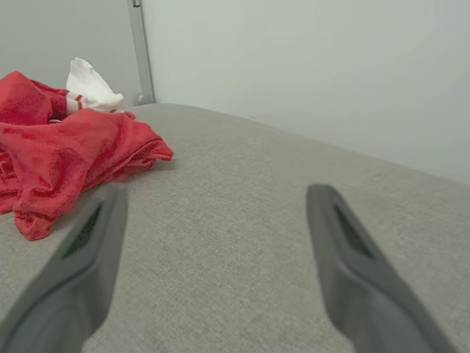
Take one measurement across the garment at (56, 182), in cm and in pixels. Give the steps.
Real size ≈ 11.5 cm
Edges: (36, 238), (84, 109)
Size in the image = √((84 − 36)² + (238 − 109)²) = 138 px
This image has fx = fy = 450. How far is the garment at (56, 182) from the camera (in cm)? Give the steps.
Depth = focal length × real size ÷ size in the image = 450 × 11.5 ÷ 138 = 37.5 cm
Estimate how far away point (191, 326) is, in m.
0.262
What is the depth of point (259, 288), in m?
0.285
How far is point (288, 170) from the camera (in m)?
0.430
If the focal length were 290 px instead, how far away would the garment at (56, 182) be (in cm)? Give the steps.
Depth = focal length × real size ÷ size in the image = 290 × 11.5 ÷ 138 = 24.2 cm
